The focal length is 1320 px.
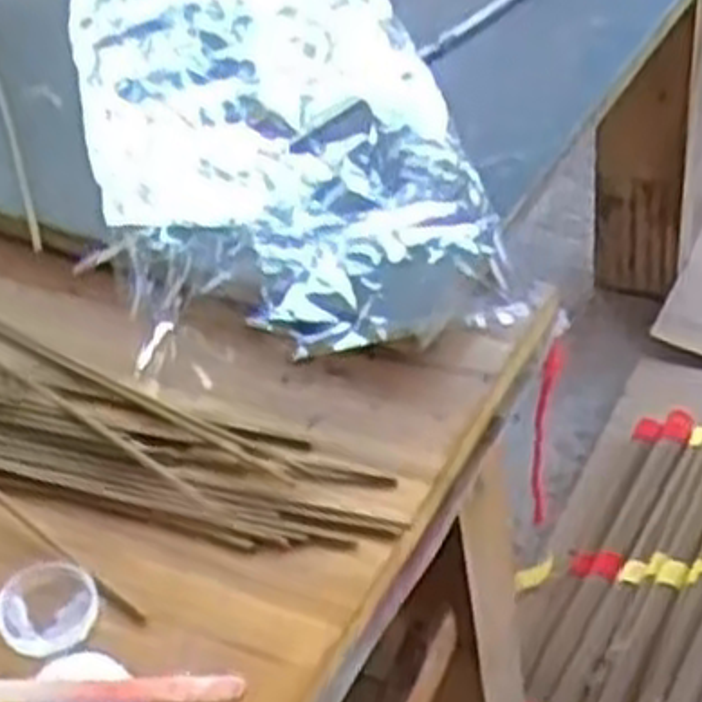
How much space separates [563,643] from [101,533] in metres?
0.471

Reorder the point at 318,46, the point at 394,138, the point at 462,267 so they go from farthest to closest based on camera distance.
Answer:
1. the point at 318,46
2. the point at 394,138
3. the point at 462,267

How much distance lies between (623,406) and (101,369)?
622 millimetres

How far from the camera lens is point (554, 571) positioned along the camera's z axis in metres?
0.985

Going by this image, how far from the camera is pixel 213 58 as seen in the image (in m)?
0.722

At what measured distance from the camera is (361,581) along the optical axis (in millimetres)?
494

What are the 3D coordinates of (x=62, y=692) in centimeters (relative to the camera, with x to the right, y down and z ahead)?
(-9.7, 11.5, 44.5)

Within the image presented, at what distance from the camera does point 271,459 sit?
53.8 cm

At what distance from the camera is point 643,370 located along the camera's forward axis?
3.714 ft

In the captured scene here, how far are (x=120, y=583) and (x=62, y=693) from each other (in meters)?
0.070

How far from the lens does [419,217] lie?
61.4cm

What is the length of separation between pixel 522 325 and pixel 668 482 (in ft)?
1.555

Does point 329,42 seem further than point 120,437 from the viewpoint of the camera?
Yes

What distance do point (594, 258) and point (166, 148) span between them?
0.649 metres

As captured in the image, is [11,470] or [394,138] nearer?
[11,470]

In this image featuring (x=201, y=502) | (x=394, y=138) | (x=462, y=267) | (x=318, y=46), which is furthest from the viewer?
(x=318, y=46)

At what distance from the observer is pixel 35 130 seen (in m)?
0.705

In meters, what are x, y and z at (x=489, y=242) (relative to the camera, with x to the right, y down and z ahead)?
(0.063, -0.048, 0.597)

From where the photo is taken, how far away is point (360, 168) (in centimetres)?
63.7

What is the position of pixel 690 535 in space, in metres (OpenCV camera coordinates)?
(0.256, 0.139, 0.977)

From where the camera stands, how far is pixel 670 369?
1.126 meters

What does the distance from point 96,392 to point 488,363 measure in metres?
0.170
